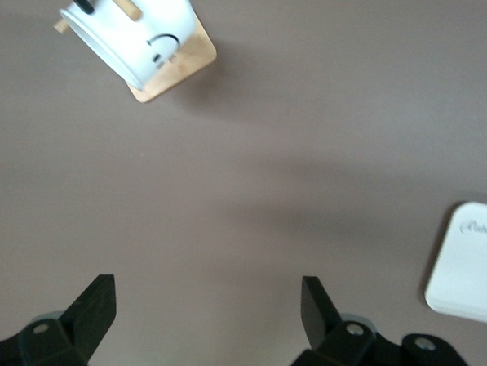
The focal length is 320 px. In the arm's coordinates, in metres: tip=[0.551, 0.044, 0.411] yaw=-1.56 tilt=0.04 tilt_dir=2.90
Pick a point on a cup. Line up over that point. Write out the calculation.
Cup: pixel (134, 47)
Where the gripper would land: (225, 177)
Error right in the picture ≈ -0.070 m
Error up in the picture ≈ 0.158 m
Picture right, in the arm's axes = (cos(yaw), sin(yaw)) = (cos(-1.56), sin(-1.56)) = (0.011, -1.000)
Picture up, in the arm's axes = (-sin(yaw), cos(yaw)) = (1.000, 0.011)
Move = error right × picture right + error up × picture up = -0.070 × (0.011, -1.000) + 0.158 × (1.000, 0.011) = (0.157, 0.072) m
New position = tip + move = (0.551, 0.044) + (0.157, 0.072) = (0.708, 0.116) m
Length of the move = √(0.157² + 0.072²) = 0.173 m
Lined up to begin with (within 0.02 m)? 0.173 ≥ 0.02, so no
